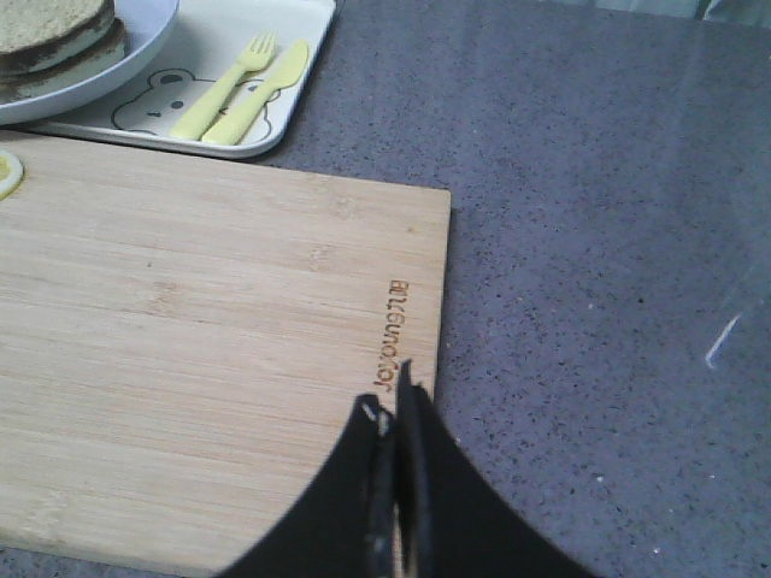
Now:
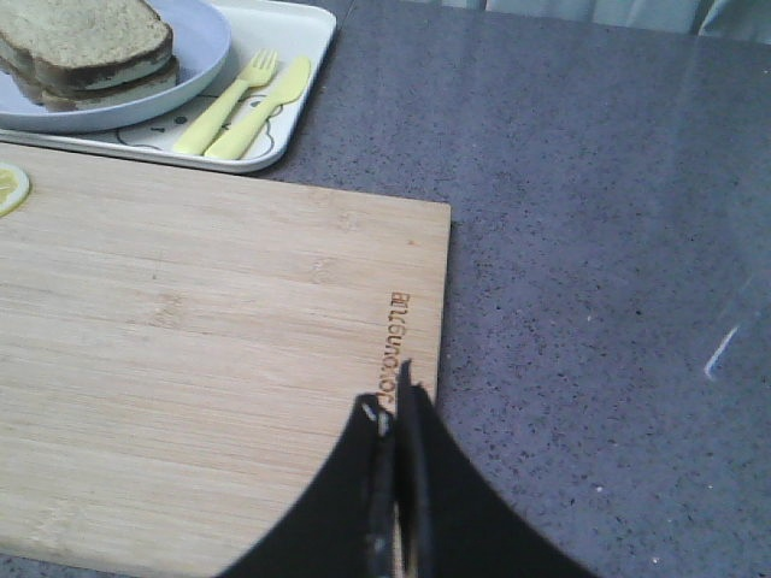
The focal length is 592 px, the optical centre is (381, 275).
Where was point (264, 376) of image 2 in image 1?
[261, 365]
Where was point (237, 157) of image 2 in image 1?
[235, 142]
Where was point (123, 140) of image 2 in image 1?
[119, 125]
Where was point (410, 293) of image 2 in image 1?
[409, 281]
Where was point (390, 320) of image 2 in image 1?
[389, 309]
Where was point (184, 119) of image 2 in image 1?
[181, 104]
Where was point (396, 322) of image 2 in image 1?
[395, 310]
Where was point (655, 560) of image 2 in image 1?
[656, 550]
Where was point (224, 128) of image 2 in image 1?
[222, 113]
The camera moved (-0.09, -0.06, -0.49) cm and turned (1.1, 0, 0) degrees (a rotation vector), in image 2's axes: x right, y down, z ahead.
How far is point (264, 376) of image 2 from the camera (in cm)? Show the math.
Same point in image 1: (261, 365)
Lens distortion: small
Without the rotation = (261, 365) rotated by (-1.1, 0, 0) degrees = (261, 377)
Shift in x = 261 - 264 = -3 px, too small to triangulate
Depth by eye ≈ 28.6 cm
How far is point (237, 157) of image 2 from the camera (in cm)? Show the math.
Same point in image 1: (235, 142)
Lens distortion: small
Without the rotation = (235, 142) rotated by (-1.1, 0, 0) degrees = (236, 154)
Shift in y = 154 - 157 = -3 px, too small to triangulate
Depth by eye ≈ 41.9 cm
